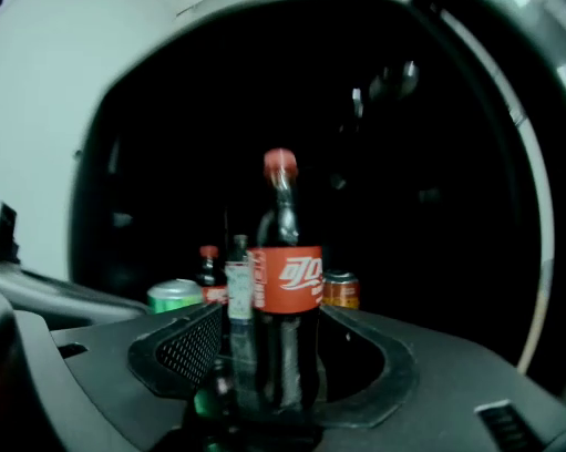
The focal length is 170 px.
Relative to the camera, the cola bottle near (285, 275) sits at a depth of 8 cm.
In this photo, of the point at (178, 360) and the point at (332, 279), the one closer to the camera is the point at (178, 360).
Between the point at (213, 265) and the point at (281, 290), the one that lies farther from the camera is the point at (213, 265).
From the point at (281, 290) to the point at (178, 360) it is 6 cm.
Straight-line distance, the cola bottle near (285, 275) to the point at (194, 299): 12 cm.
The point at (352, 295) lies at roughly 19 cm from the camera.
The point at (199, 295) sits 16 cm from the camera.
